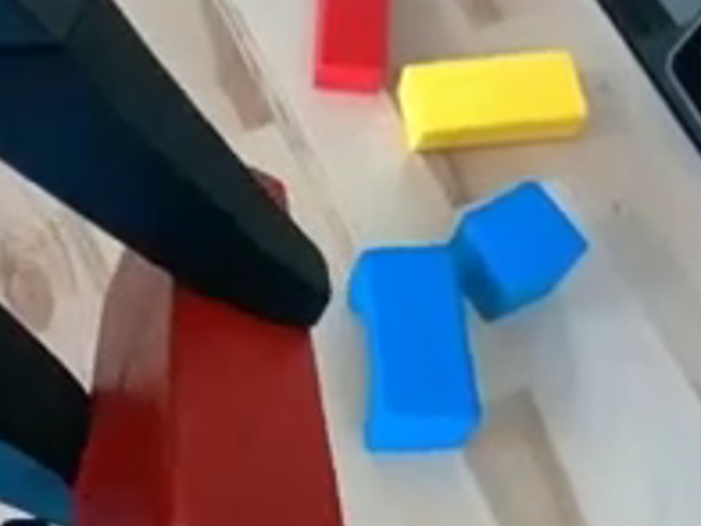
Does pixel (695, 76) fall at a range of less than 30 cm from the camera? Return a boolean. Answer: false
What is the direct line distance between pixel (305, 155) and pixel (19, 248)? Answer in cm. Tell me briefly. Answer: Best guess: 11.3 cm.
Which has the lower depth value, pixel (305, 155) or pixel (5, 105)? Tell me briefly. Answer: Pixel (5, 105), by the look of it.
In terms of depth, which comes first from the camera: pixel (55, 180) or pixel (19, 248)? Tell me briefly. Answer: Closer: pixel (55, 180)
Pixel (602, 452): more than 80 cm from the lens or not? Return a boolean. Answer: false
